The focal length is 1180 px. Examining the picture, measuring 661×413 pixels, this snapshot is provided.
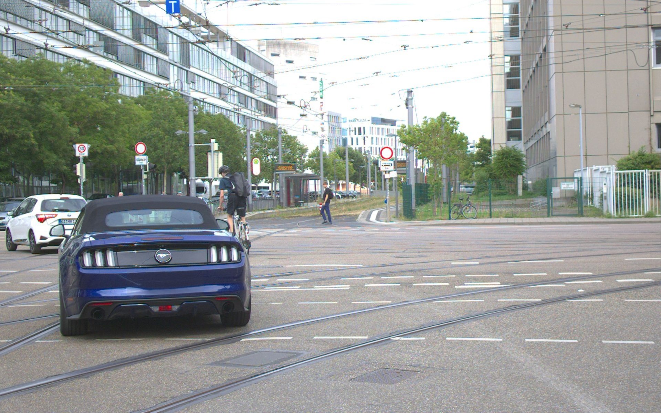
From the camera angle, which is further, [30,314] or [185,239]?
[30,314]

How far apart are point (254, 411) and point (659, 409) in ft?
8.75

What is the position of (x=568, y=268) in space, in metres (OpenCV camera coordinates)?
(3.83, 1.05, 18.82)

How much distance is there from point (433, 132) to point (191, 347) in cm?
4690

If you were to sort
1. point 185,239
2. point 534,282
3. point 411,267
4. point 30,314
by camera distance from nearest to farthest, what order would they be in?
point 185,239 < point 30,314 < point 534,282 < point 411,267

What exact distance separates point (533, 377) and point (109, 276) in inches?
159

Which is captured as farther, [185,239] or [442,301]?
[442,301]

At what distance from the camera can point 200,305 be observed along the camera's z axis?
10.8m

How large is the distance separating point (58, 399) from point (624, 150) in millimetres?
59989

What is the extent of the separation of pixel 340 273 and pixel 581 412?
1149 centimetres

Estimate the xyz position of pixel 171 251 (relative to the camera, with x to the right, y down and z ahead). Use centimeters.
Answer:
(-143, 45, 1079)

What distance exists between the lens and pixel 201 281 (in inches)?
428

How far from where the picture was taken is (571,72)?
65.5m

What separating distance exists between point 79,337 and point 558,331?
4.65 m

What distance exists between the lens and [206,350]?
408 inches

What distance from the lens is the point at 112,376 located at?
9125 mm

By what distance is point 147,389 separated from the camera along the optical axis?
8.47 meters

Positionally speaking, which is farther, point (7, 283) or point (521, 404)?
point (7, 283)

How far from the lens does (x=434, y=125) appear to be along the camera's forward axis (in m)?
55.8

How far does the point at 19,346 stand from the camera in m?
10.9

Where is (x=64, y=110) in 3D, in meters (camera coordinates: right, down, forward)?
(-16.35, -5.66, 73.05)

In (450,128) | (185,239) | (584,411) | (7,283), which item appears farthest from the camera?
(450,128)

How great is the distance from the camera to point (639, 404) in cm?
793
